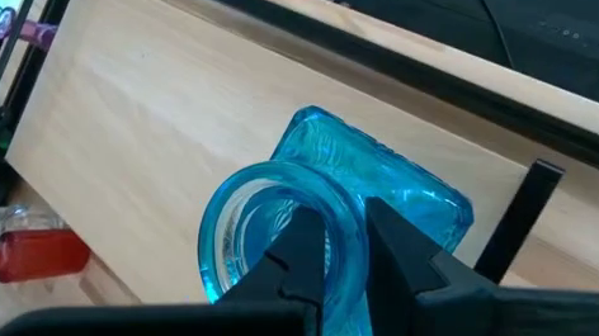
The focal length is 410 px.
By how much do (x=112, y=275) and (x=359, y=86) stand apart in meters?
0.38

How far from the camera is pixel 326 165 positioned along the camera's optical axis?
130 millimetres

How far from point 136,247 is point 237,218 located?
0.22m

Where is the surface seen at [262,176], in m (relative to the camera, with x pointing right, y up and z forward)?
(-0.010, -0.002, 0.110)

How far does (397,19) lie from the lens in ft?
2.45

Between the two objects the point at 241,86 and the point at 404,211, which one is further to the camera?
the point at 241,86

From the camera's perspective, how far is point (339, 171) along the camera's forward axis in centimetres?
12.6

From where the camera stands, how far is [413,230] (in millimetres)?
86

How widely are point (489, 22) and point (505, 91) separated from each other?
419mm

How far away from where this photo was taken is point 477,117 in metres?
0.34

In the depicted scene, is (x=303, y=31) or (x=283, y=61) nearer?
(x=283, y=61)

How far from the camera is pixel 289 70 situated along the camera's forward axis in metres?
0.26

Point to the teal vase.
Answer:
(331,242)

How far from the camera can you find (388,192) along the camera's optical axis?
0.388 ft

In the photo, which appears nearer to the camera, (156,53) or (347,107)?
(347,107)

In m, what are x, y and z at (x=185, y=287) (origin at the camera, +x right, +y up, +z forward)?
(-0.075, -0.079, 0.276)

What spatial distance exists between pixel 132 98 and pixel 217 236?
0.24 m

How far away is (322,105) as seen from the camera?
0.24 metres
